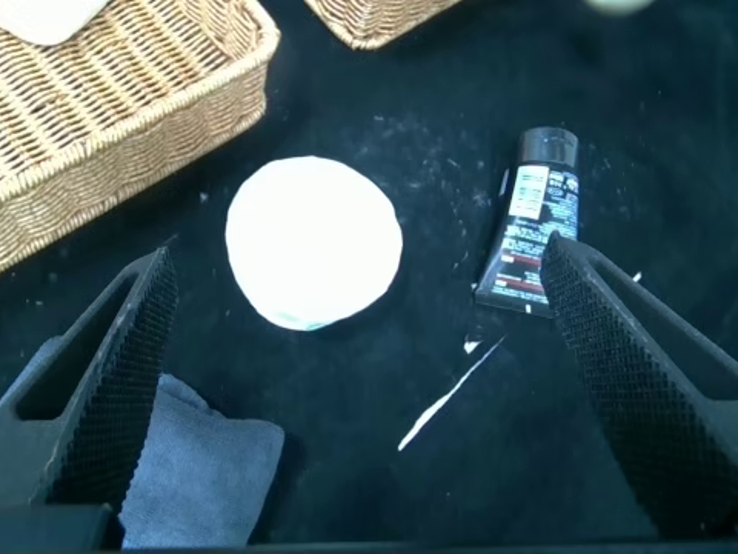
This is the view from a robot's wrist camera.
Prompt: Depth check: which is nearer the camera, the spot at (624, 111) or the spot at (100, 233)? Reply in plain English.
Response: Should be the spot at (100, 233).

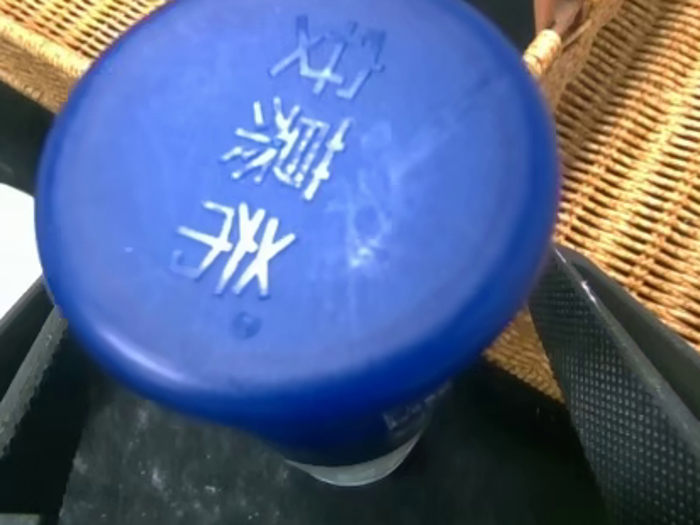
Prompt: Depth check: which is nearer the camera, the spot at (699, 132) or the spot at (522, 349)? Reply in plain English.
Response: Should be the spot at (522, 349).

